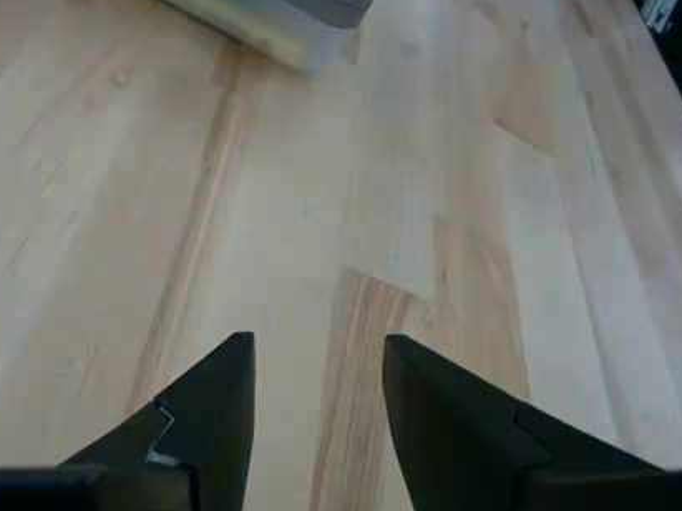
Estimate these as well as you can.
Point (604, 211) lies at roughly 0.322 m from the camera.
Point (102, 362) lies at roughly 0.136 m from the camera.
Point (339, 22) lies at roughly 0.230 m from the camera.
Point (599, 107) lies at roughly 0.398 m from the camera.
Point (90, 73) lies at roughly 0.184 m from the camera.
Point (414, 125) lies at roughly 0.270 m from the camera.
